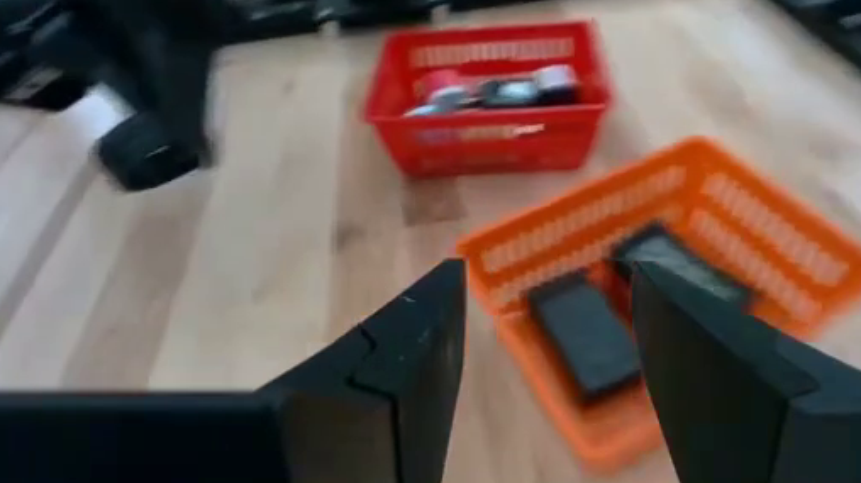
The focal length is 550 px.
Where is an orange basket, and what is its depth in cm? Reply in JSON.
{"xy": [690, 187], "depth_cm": 30.3}
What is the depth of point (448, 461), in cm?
23.6
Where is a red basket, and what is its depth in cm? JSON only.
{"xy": [527, 138], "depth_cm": 34.3}
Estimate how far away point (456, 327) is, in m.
0.092
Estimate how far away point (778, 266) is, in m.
0.270
